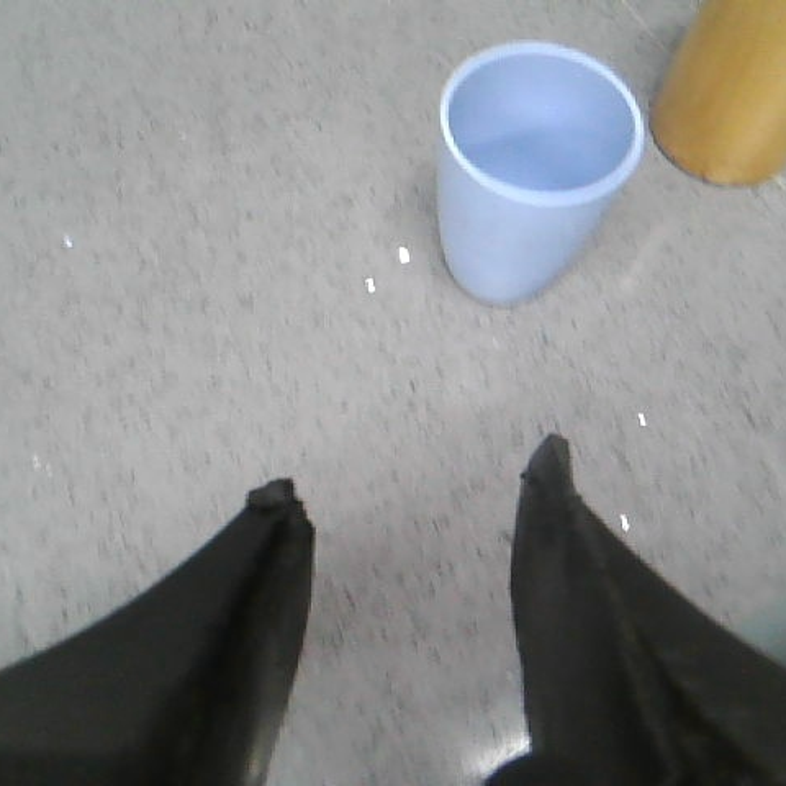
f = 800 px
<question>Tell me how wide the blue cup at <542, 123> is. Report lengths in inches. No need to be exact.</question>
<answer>about 3in</answer>
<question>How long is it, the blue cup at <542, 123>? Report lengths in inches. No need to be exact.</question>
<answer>about 4in</answer>
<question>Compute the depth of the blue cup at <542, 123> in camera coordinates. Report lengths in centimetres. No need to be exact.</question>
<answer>about 35cm</answer>
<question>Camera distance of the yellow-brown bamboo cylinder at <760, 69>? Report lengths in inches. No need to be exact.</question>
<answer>about 15in</answer>
